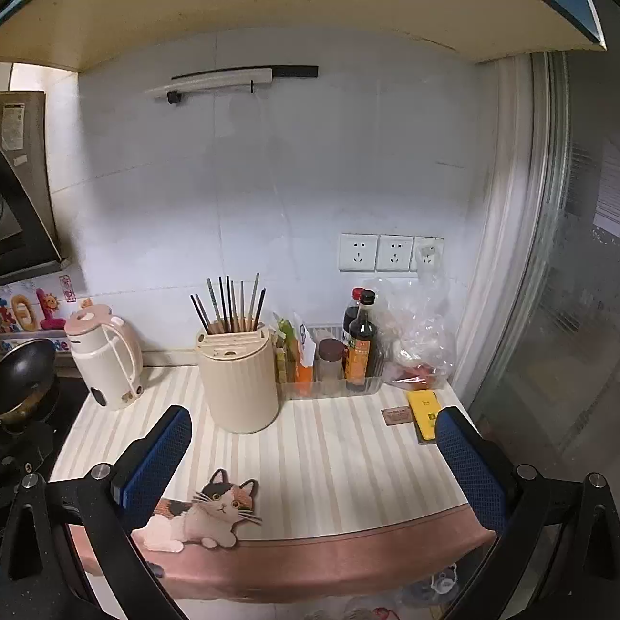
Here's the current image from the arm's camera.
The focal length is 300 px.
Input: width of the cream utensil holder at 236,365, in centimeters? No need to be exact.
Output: approx. 14 centimeters
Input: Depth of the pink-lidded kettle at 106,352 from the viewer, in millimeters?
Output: approx. 532 millimeters
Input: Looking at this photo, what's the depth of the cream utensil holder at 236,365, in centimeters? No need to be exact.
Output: approx. 48 centimeters
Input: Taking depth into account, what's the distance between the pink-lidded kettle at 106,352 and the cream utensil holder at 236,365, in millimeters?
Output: approx. 332 millimeters
